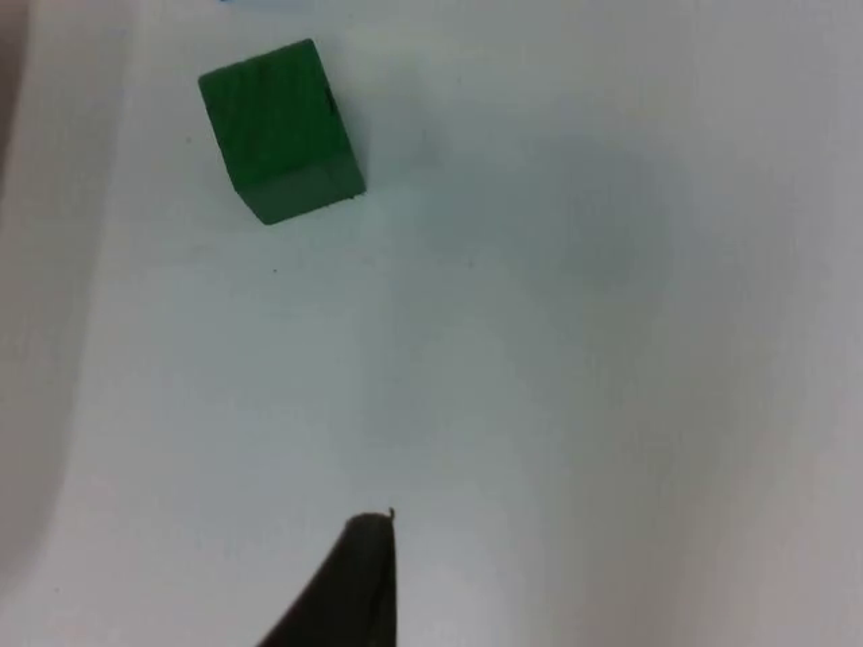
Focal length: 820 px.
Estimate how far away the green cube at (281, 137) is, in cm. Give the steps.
Physical size ≈ 6.6 cm
Opposite edges: (254, 58), (307, 211)
Size in the image = √((307 - 254)² + (211 - 58)²) = 162 px
Depth = focal length · physical size / size in the image = 820 · 6.6 / 162 = 33.4 cm
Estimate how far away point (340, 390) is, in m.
0.36
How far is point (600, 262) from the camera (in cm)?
36.2
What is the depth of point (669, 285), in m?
0.36
